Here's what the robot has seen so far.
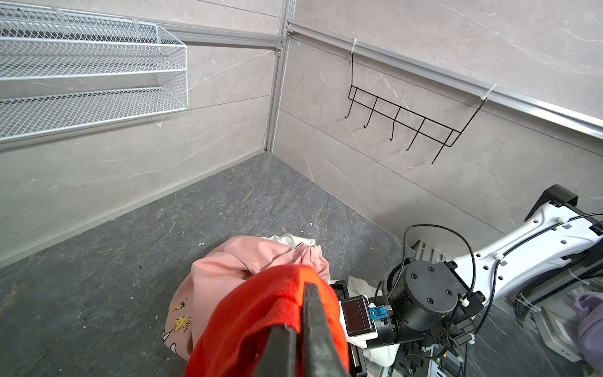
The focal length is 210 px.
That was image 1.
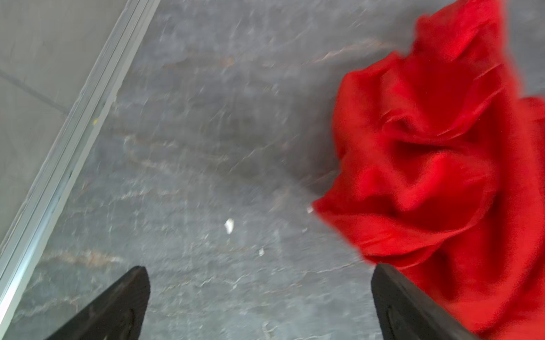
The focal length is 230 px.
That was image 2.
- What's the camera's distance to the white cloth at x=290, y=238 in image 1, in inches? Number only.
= 22.9
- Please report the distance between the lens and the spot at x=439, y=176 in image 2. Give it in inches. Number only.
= 5.5
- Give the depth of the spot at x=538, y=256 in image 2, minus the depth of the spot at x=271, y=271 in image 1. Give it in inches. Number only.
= 1.3
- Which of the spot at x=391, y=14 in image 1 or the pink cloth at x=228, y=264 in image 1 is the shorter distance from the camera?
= pink cloth at x=228, y=264 in image 1
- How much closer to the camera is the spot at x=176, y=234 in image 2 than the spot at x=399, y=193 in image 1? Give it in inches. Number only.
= 21.1
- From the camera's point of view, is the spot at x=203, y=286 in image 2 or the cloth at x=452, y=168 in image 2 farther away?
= spot at x=203, y=286 in image 2
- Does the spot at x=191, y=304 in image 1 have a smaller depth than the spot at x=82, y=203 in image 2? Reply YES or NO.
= NO
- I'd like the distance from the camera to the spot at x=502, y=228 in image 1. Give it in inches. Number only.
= 23.6
